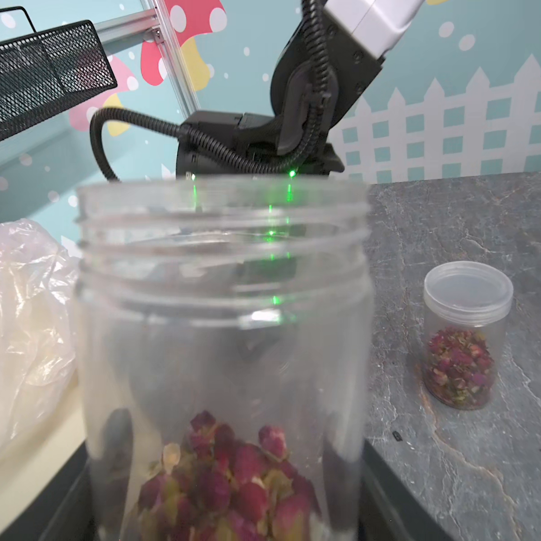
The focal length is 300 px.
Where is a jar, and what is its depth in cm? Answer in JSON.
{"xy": [466, 290], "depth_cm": 23.3}
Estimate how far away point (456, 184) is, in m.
0.534
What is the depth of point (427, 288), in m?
0.245
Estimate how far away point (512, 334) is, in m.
0.310
